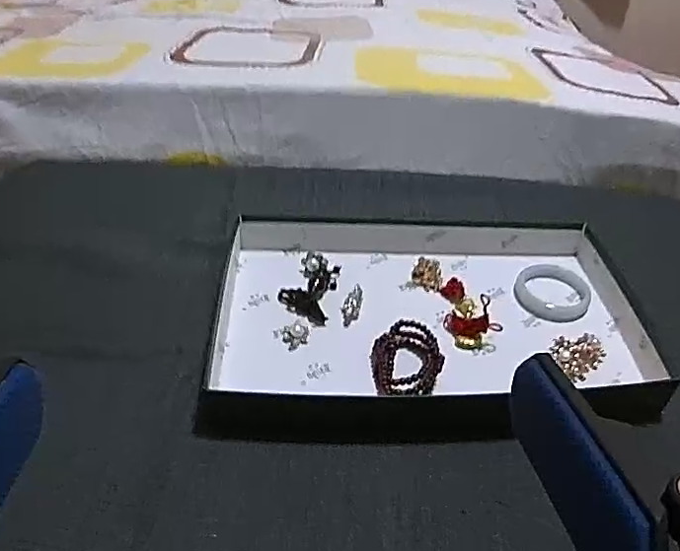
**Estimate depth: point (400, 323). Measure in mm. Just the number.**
447

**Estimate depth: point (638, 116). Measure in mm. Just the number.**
702

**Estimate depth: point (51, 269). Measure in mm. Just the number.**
484

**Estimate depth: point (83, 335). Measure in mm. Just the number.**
425

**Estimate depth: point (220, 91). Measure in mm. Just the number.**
708

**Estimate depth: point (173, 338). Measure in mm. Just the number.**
437

